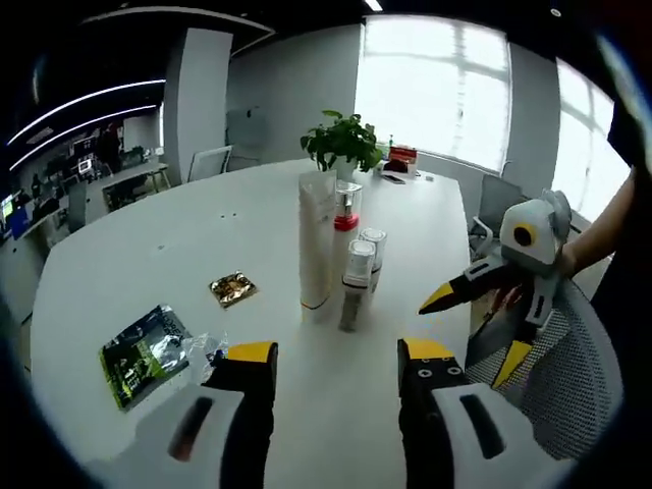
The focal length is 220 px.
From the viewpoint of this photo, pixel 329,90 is eighty-six inches away.
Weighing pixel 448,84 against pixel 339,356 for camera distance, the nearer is pixel 339,356.
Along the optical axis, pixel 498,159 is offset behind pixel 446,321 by fifty-three inches.
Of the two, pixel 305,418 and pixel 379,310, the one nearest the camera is pixel 305,418.
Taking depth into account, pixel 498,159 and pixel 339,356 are ninety-seven inches apart.
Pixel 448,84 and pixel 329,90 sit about fifty-six inches from each other.
